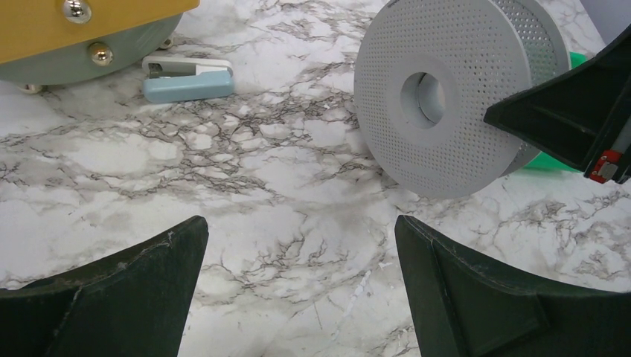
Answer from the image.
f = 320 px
1. the depth at point (512,137)? (in millimeters)
The depth is 250 millimeters.
2. the depth at point (528,129)? (in millimeters)
The depth is 228 millimeters.
3. the depth at point (300,219)? (in millimeters)
The depth is 384 millimeters.
4. the depth at point (315,118)? (in millimeters)
The depth is 437 millimeters.
5. the depth at point (347,128)? (in millimeters)
The depth is 444 millimeters.
